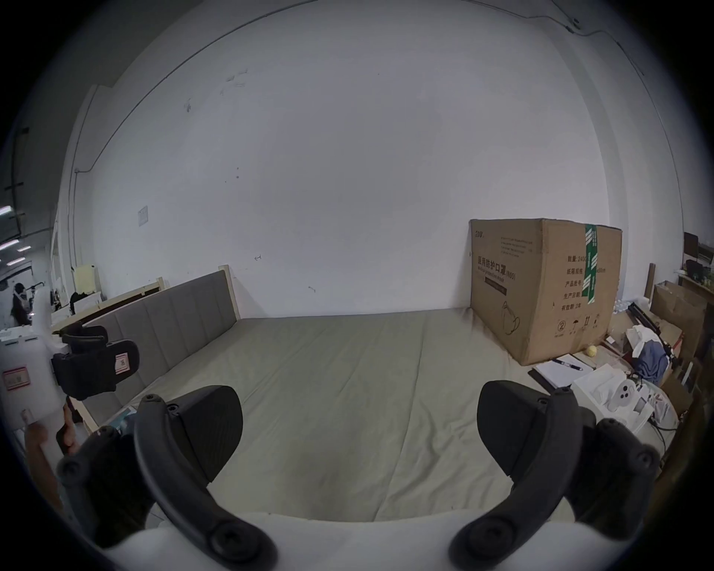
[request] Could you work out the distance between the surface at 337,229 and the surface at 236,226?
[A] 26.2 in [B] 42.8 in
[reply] A
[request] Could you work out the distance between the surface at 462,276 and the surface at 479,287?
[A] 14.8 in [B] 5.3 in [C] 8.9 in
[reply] B
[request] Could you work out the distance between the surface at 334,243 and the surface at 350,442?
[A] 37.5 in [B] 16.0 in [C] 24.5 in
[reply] A
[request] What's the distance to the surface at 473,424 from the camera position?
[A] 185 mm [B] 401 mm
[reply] B
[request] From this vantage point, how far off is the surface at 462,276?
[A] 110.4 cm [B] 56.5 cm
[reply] A
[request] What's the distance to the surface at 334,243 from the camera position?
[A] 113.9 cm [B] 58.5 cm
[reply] A
